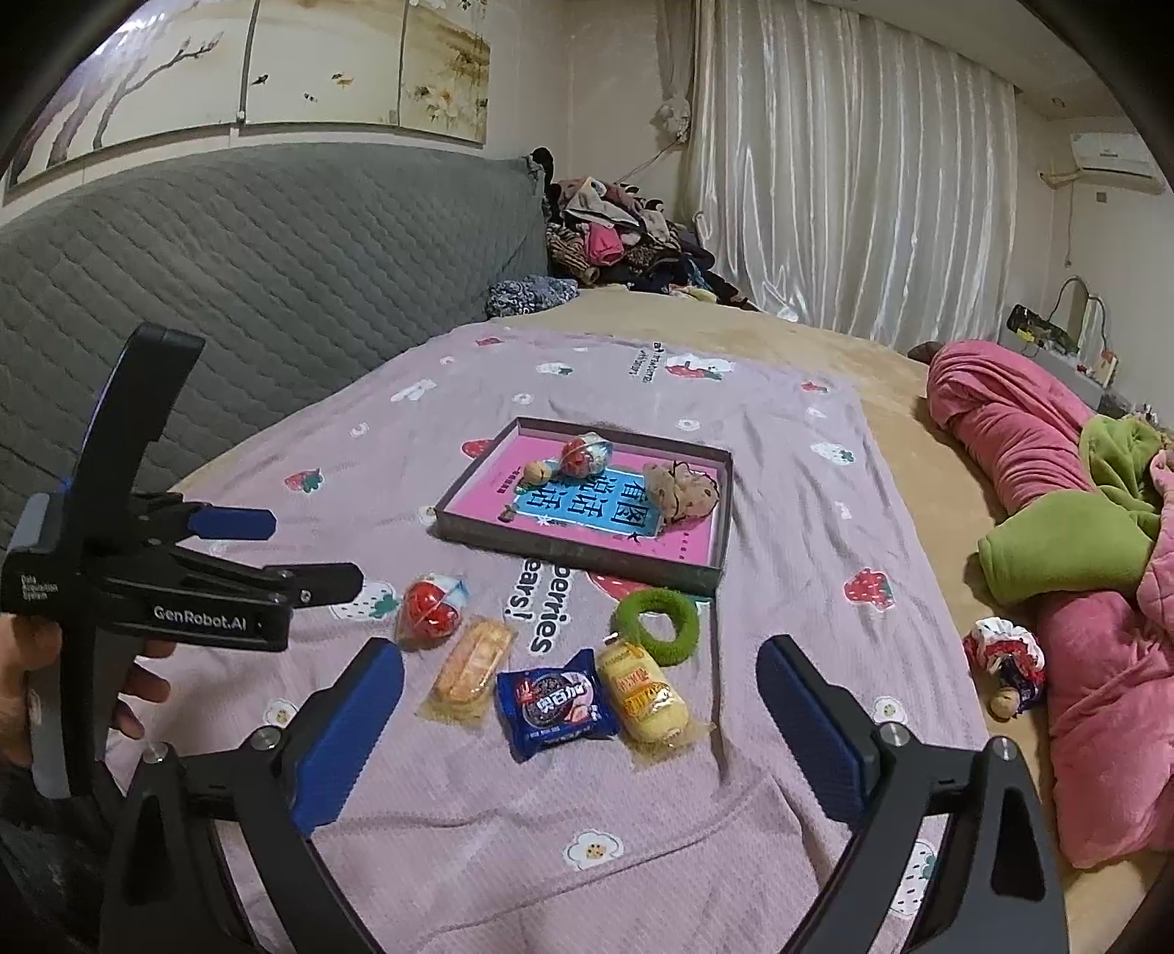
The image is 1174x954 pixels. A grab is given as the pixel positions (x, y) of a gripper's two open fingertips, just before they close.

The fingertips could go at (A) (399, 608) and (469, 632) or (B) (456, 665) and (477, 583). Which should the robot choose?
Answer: A

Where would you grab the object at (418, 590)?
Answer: [[388, 630], [481, 597]]

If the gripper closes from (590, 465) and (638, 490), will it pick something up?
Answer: No

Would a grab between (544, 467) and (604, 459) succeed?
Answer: No

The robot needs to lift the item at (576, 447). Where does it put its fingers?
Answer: [[553, 457], [595, 481]]

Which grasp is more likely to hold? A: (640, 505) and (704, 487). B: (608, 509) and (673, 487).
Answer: A

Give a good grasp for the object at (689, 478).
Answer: [[641, 482], [679, 522]]

